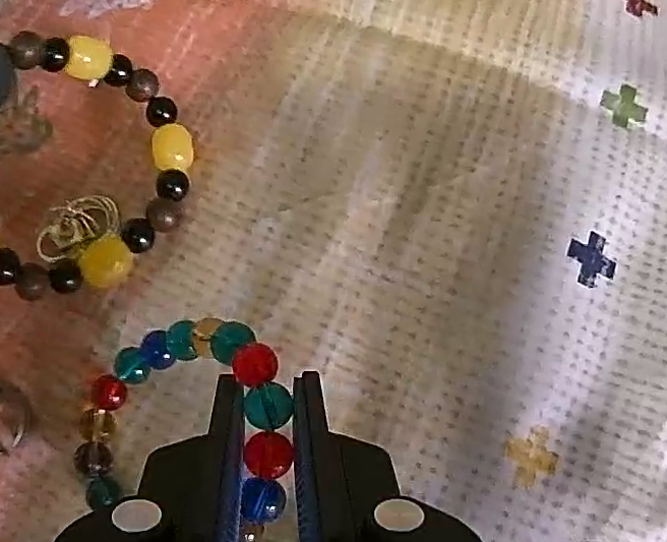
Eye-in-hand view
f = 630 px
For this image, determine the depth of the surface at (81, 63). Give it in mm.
141

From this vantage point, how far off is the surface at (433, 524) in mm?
79

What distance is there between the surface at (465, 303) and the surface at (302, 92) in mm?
83

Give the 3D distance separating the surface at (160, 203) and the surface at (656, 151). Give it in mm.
156

